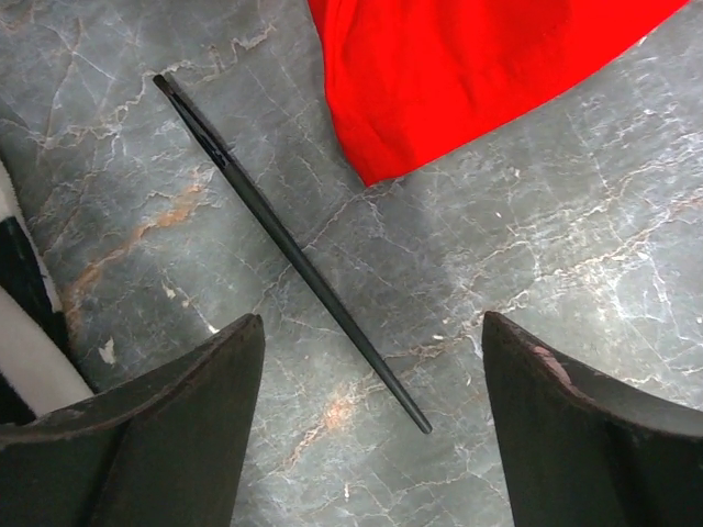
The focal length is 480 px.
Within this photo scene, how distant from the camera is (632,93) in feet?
0.504

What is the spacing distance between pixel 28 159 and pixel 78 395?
89 mm

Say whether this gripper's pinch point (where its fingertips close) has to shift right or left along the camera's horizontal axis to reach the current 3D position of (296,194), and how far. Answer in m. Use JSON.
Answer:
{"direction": "left", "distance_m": 0.026}

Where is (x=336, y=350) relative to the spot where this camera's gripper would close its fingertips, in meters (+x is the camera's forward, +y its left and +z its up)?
(0.037, 0.012, -0.015)

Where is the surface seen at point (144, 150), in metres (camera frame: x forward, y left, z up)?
(0.176, 0.075, 0.041)

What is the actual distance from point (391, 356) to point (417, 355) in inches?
0.40

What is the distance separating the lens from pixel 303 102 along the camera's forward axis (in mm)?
166

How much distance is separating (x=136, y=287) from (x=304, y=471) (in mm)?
101

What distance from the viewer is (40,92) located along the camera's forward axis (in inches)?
6.92

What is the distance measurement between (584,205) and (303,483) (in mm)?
157

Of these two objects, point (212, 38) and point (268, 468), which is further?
point (268, 468)

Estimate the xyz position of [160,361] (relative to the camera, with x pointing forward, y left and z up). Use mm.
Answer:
(195, 76, -40)

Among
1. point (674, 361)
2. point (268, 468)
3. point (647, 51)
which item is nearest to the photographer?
point (647, 51)

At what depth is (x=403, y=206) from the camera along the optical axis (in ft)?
0.560

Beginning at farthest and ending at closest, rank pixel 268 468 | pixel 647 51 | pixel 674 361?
1. pixel 268 468
2. pixel 674 361
3. pixel 647 51

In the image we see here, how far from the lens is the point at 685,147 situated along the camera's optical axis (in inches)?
6.11

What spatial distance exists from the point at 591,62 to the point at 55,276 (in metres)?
0.210

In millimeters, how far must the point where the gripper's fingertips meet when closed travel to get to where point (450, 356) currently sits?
48

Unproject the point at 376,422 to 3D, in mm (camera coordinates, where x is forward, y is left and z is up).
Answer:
(191, -10, -64)

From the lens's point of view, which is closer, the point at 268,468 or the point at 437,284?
the point at 437,284

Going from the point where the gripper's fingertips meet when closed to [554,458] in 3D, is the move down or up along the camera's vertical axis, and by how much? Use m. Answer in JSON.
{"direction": "down", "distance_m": 0.017}

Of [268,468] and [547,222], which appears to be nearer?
[547,222]

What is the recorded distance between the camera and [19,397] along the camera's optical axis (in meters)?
0.148

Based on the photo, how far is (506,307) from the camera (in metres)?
0.175

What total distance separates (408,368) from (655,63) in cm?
13.7

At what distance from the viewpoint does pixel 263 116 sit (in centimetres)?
16.9

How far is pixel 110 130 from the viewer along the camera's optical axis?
0.176 m
